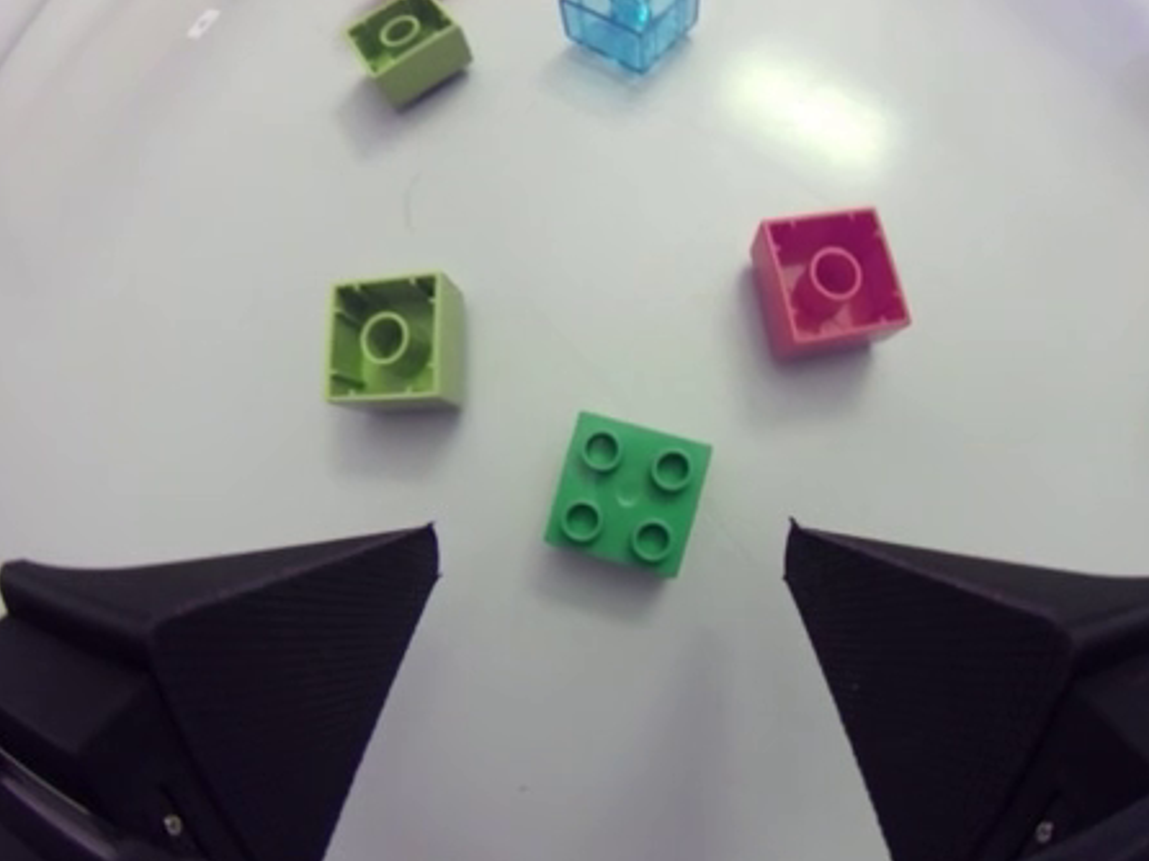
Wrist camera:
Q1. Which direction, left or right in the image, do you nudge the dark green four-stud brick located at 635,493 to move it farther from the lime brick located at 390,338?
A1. Right

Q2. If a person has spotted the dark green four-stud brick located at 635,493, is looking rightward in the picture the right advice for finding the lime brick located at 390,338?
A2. No

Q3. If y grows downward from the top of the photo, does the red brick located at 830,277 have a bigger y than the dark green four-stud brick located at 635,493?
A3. No

